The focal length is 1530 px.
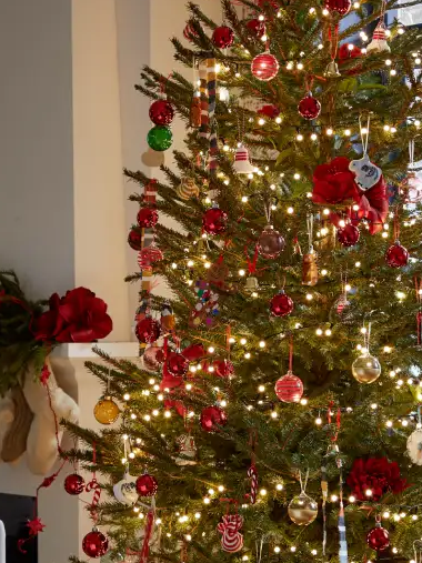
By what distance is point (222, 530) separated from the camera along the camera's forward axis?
3.44 m

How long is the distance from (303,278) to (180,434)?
1.78 feet

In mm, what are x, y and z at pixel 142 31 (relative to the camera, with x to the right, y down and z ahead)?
(-220, -805, 4954)

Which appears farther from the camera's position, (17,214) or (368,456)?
(17,214)

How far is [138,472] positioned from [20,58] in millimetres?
1951

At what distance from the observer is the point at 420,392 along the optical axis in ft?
11.8

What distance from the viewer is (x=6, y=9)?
5260 mm

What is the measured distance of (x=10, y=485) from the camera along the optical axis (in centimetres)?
507

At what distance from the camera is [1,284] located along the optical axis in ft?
16.7

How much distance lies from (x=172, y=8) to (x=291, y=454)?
77.4 inches

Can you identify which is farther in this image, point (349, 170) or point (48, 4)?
point (48, 4)

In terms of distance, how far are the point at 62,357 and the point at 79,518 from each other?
514mm

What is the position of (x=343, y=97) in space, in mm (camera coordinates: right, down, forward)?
(318, -442, 3686)

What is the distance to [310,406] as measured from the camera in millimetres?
3522

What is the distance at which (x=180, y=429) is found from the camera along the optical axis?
146 inches

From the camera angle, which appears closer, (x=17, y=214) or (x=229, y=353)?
(x=229, y=353)

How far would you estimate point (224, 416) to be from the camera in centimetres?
357

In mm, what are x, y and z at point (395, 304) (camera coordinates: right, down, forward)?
(433, 55, 3582)

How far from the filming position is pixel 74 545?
4820 millimetres

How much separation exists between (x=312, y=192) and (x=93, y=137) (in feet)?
5.47

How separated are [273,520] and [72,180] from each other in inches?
65.8
